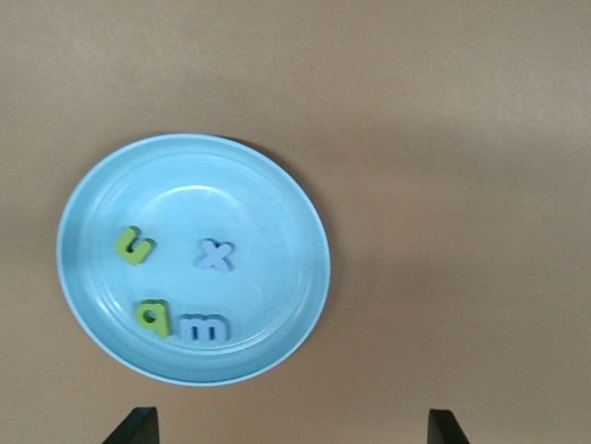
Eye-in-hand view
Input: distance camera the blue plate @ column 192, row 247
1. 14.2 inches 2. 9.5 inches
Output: 1
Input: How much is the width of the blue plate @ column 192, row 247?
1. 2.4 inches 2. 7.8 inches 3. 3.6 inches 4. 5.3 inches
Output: 2
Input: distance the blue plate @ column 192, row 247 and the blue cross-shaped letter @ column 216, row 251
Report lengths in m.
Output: 0.020 metres
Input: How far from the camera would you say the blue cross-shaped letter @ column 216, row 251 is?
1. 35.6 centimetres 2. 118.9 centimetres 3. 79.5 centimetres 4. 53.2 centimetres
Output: 1
